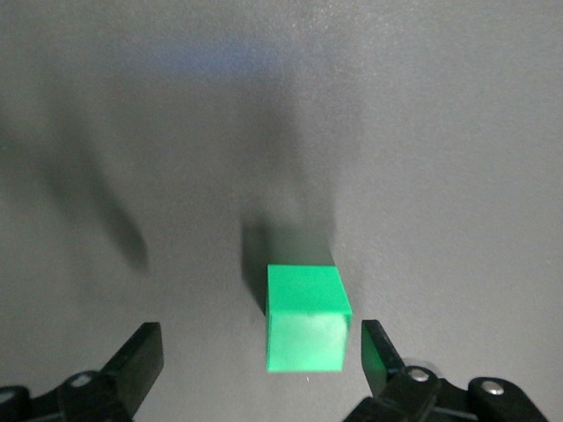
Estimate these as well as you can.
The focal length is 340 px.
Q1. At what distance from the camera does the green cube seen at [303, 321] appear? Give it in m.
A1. 0.141m

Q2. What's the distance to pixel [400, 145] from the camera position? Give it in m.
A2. 0.145m

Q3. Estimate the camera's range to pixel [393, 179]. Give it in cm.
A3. 15.1cm

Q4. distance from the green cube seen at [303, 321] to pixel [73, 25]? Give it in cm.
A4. 14.0cm

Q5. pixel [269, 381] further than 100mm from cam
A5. yes

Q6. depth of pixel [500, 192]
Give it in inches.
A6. 6.2in

